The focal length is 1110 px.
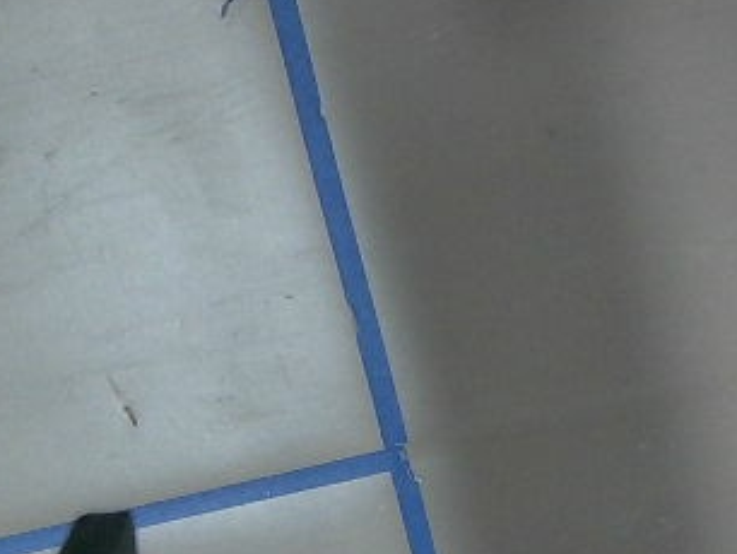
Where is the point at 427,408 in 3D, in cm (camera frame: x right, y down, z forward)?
(2.3, 5.2, 44.7)

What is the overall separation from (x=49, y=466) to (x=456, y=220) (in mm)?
190

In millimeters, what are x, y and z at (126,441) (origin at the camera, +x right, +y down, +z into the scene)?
(-96, 65, 450)

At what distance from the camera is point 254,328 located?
435 mm

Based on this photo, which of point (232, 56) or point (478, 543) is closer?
point (232, 56)

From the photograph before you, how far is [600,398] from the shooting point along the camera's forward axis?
448mm

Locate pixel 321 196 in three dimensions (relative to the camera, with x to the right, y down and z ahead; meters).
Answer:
(-0.018, -0.030, 0.419)

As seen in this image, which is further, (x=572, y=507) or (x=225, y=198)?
(x=572, y=507)

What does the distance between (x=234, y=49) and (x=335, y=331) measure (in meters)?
0.12

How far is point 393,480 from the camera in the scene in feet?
1.50

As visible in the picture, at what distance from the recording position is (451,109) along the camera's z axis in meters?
0.41

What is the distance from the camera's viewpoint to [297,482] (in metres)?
0.46

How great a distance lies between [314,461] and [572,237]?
136 mm

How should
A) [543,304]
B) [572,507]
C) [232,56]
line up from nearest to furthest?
[232,56] → [543,304] → [572,507]

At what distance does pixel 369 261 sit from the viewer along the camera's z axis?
42.7 cm

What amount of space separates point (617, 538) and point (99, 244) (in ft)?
0.79

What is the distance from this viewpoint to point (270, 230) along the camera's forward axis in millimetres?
423

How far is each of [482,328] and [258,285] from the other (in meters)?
0.09

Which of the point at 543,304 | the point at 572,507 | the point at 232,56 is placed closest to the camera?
the point at 232,56

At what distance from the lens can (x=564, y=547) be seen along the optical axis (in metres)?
0.47

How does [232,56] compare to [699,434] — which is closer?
[232,56]

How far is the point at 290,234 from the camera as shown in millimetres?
423

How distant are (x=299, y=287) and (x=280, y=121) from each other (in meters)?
0.07
